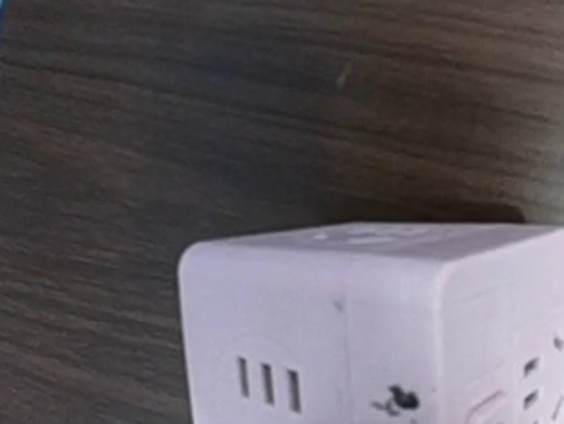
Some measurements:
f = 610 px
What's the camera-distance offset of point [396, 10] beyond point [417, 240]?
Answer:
5.0 centimetres
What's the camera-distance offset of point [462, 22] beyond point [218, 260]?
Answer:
4.9 centimetres
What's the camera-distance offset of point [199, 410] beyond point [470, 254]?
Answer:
2.2 centimetres
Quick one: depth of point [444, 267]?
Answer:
8.1 centimetres
